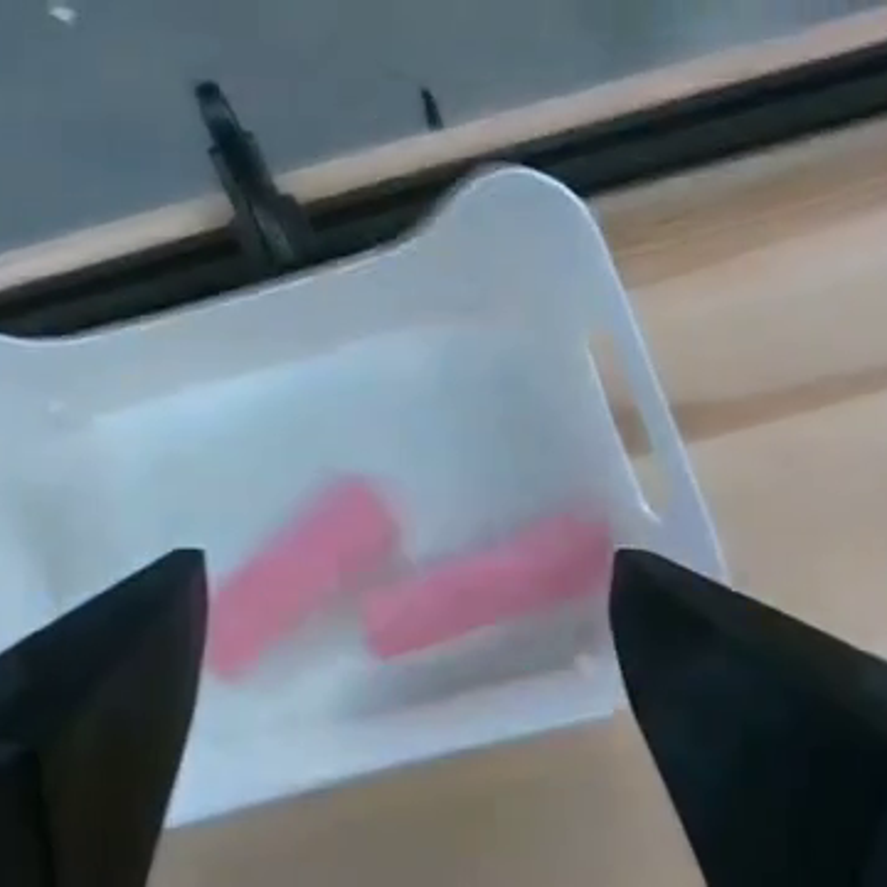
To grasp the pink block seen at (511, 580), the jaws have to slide right.
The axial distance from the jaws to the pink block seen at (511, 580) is 13 centimetres.
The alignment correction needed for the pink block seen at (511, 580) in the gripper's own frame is 4 centimetres to the right and 7 centimetres down.
